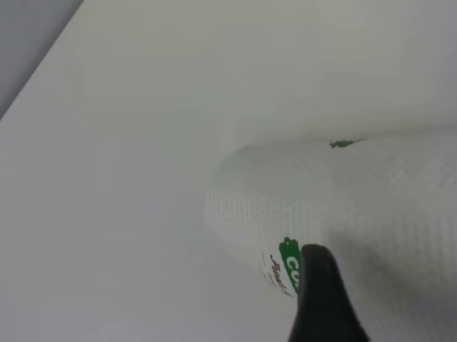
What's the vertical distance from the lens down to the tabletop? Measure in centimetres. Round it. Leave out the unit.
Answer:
22
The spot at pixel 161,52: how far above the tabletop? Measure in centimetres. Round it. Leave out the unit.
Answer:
0
